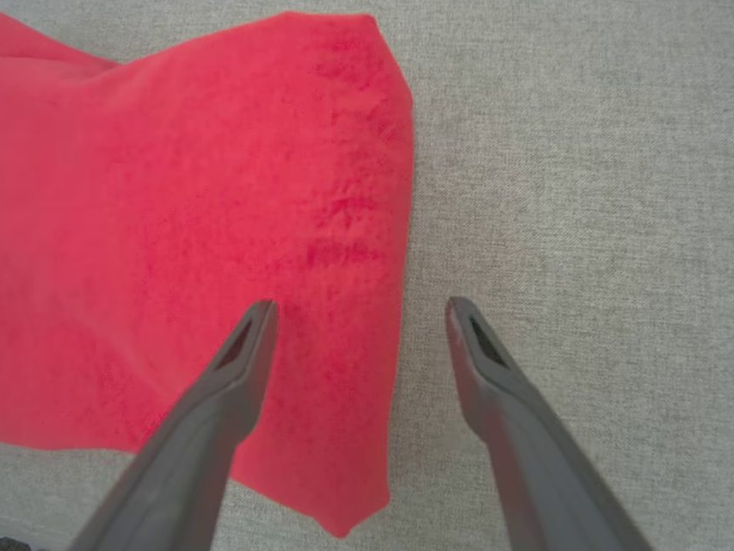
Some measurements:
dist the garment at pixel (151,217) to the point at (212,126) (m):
0.04
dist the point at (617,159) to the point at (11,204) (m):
0.21
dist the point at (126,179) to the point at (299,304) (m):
0.07
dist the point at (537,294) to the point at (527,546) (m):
0.10
